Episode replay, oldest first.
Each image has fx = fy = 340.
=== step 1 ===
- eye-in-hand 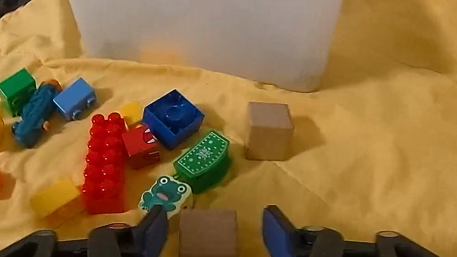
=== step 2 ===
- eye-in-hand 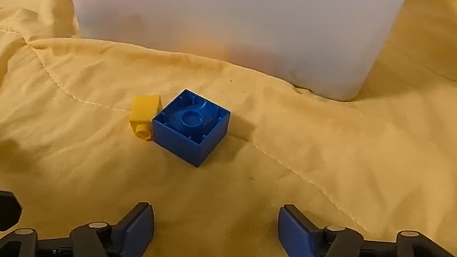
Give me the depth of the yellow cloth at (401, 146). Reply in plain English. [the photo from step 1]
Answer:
21.9 centimetres.
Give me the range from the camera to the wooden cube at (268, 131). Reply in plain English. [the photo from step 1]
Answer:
Roughly 20.8 centimetres.
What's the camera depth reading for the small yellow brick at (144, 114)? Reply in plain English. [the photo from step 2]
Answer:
Around 17.9 centimetres.
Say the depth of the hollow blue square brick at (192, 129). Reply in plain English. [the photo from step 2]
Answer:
It's roughly 17.0 centimetres from the lens.
